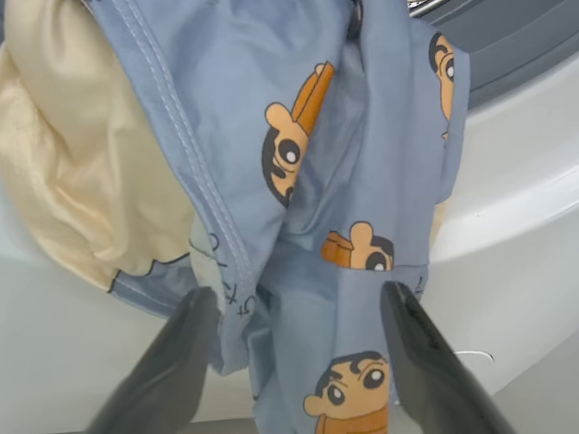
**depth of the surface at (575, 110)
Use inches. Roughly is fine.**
7 inches

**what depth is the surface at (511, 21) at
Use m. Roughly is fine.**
0.16 metres

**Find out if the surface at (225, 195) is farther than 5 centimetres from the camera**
yep

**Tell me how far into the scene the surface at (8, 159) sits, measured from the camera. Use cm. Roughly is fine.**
15 centimetres

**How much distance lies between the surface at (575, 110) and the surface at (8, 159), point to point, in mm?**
232 millimetres

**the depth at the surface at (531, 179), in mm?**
206 millimetres

